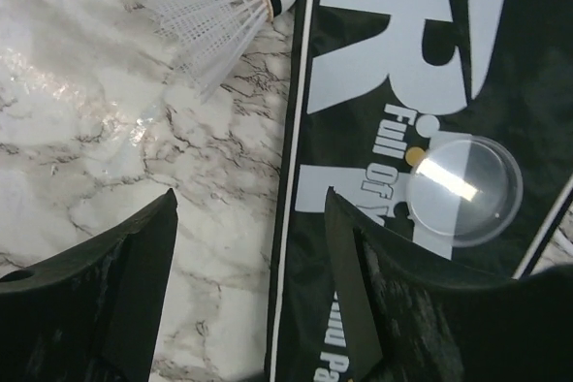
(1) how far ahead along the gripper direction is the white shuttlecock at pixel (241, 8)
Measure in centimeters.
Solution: 11.3cm ahead.
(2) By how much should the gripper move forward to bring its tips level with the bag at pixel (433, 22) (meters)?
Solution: Still 0.108m.
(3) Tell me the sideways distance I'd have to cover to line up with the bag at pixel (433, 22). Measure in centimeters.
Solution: 10.0cm right.
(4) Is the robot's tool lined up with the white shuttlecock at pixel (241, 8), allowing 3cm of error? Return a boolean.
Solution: true
